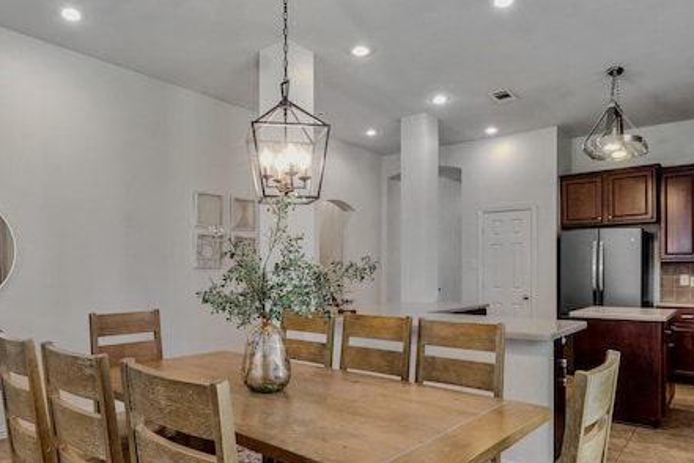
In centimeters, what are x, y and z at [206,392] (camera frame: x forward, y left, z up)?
(102, 29, -34)

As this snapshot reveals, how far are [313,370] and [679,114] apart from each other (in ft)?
18.6

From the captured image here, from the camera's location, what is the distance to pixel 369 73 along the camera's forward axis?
4543 millimetres

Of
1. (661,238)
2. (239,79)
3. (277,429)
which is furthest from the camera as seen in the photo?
(661,238)

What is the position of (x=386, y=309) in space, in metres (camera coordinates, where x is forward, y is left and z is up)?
(4.31, -0.32, -0.67)

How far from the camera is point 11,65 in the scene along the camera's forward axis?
11.7 feet

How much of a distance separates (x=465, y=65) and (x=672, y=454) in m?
3.24

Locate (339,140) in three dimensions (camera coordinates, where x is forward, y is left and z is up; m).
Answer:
(6.76, 0.12, 1.16)

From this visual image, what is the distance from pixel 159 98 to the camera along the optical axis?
4.55m

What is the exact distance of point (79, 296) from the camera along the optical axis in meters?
3.83

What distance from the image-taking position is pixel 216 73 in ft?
14.5

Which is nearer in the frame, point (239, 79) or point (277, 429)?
point (277, 429)

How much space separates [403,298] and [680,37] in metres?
3.17

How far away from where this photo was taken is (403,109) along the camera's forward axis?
5.57m

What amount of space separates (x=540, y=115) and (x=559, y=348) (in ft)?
11.6

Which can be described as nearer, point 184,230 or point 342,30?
point 342,30

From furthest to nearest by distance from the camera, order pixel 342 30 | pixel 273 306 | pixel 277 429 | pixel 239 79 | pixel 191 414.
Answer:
1. pixel 239 79
2. pixel 342 30
3. pixel 273 306
4. pixel 277 429
5. pixel 191 414

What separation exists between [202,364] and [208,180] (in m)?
2.91

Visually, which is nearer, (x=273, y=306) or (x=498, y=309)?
(x=273, y=306)

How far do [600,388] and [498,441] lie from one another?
1.08ft

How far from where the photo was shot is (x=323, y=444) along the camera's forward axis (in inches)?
51.4

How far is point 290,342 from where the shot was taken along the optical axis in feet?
8.64

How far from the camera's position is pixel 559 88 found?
5108 mm
